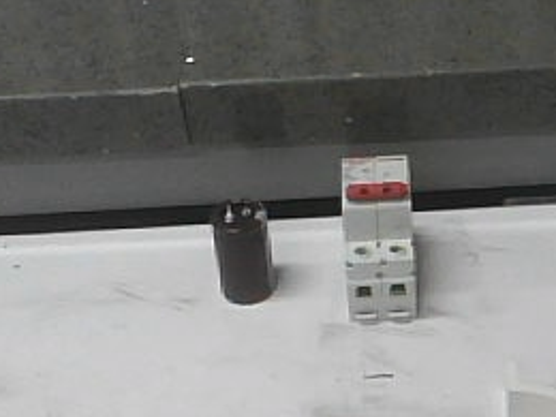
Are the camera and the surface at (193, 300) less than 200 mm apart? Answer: no
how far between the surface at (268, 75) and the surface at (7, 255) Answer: 190 mm
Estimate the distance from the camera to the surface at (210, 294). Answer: 582 mm
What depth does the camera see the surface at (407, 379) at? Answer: 513 mm
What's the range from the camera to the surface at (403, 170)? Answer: 532 mm
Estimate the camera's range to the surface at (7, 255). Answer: 630 mm
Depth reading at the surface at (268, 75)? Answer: 576 mm
